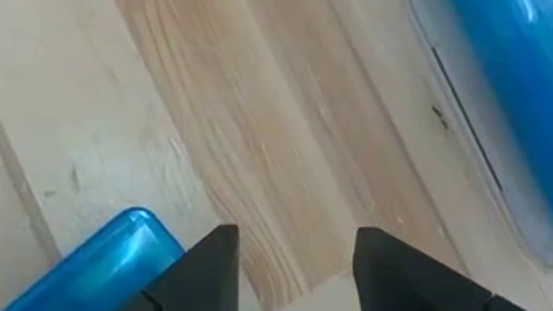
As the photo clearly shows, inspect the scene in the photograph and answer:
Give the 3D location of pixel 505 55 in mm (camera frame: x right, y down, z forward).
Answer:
(88, -39, 212)

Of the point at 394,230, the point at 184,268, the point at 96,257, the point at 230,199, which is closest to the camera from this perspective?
the point at 184,268

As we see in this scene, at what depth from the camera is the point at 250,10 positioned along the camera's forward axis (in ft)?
0.593

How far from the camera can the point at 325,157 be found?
0.179 m

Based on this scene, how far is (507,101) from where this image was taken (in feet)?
0.710

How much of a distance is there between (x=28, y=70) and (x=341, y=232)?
0.104 meters

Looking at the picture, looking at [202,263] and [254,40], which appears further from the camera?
[254,40]

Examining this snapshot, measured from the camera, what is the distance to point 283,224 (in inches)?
6.49

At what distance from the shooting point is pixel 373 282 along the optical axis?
0.095m

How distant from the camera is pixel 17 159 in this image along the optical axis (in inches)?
5.24

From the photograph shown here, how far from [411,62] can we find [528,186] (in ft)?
0.224

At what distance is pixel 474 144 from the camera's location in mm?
215

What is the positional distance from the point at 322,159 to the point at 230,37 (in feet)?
0.163

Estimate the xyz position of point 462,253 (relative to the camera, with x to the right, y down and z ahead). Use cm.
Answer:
(6.6, 3.5, 19.6)

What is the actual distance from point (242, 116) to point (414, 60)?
0.081 m

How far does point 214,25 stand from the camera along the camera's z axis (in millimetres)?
172

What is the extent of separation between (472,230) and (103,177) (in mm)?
134

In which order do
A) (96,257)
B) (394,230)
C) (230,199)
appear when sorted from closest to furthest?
1. (96,257)
2. (230,199)
3. (394,230)

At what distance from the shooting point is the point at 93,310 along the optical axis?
12.2cm

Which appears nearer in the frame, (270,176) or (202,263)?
(202,263)

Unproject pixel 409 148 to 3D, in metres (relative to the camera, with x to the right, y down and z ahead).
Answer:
(0.048, -0.003, 0.198)

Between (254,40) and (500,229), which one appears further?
(500,229)
